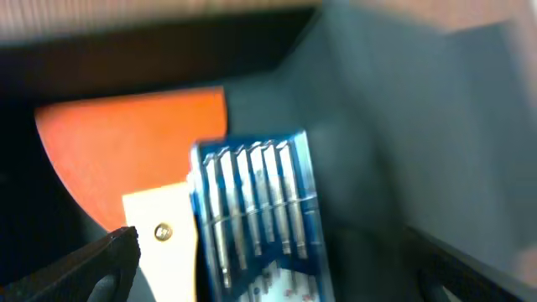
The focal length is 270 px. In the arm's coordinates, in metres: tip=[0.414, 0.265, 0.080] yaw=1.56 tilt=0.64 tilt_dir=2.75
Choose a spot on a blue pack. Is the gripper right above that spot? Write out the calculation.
Blue pack: pixel (255, 209)
Spot straight below the gripper: (232, 224)
Error right in the picture ≈ 0.015 m
Error up in the picture ≈ 0.009 m
Picture right, in the arm's axes = (cos(yaw), sin(yaw)) = (cos(1.56), sin(1.56)) = (0.011, 1.000)
Picture up, in the arm's axes = (-sin(yaw), cos(yaw)) = (-1.000, 0.011)
Move = error right * picture right + error up * picture up = 0.015 * (0.011, 1.000) + 0.009 * (-1.000, 0.011) = (-0.009, 0.015) m
Goal = tip + move = (0.414, 0.265) + (-0.009, 0.015) = (0.405, 0.280) m
Length of the move = sqrt((-0.009)^2 + 0.015^2) = 0.017 m
Lined up (within 0.02 m)? 0.017 < 0.02, so yes
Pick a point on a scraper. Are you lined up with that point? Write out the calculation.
Scraper: pixel (133, 143)
Spot straight below the gripper: (232, 224)
Error right in the picture ≈ -0.062 m
Error up in the picture ≈ 0.048 m
Picture right, in the arm's axes = (cos(yaw), sin(yaw)) = (cos(1.56), sin(1.56)) = (0.011, 1.000)
Picture up, in the arm's axes = (-sin(yaw), cos(yaw)) = (-1.000, 0.011)
Move = error right * picture right + error up * picture up = -0.062 * (0.011, 1.000) + 0.048 * (-1.000, 0.011) = (-0.049, -0.061) m
Goal = tip + move = (0.414, 0.265) + (-0.049, -0.061) = (0.365, 0.204) m
Length of the move = sqrt((-0.049)^2 + (-0.061)^2) = 0.078 m
Lined up (within 0.02 m)? 0.078 >= 0.02, so no
